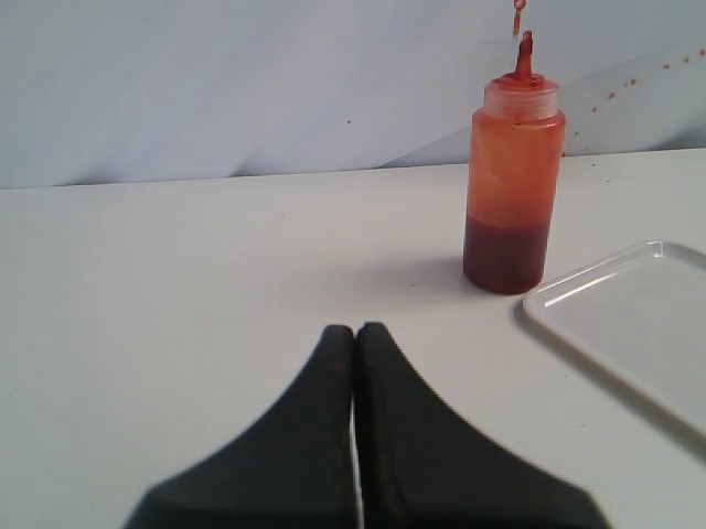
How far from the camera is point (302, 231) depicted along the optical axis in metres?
0.57

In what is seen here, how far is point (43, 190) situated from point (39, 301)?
0.863 ft

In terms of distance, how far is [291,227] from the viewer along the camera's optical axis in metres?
0.57

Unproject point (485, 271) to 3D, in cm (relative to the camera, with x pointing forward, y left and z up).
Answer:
(45.9, -11.4, -2.7)

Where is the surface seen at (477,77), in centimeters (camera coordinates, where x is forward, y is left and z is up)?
(65.5, -15.1, 19.5)

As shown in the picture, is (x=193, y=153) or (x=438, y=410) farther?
(x=193, y=153)

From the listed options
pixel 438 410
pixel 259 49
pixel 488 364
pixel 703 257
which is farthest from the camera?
pixel 259 49

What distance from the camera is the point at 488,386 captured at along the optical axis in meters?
0.37

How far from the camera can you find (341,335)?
4.51 inches

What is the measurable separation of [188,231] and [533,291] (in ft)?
1.15

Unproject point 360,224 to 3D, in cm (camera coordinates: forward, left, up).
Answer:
(57.6, -1.0, 1.7)

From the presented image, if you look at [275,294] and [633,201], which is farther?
[633,201]

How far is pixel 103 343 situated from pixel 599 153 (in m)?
0.64

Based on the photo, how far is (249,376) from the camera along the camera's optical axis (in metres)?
0.39

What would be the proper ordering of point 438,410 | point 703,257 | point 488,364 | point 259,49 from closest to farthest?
1. point 438,410
2. point 488,364
3. point 703,257
4. point 259,49

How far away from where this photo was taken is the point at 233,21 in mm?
595

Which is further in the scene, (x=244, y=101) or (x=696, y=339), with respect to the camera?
(x=244, y=101)

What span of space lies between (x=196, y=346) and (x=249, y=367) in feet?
0.17

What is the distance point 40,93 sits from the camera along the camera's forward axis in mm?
619

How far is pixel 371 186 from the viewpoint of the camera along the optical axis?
659 millimetres

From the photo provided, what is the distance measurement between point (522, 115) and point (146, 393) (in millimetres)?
330

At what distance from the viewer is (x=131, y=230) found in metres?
0.58
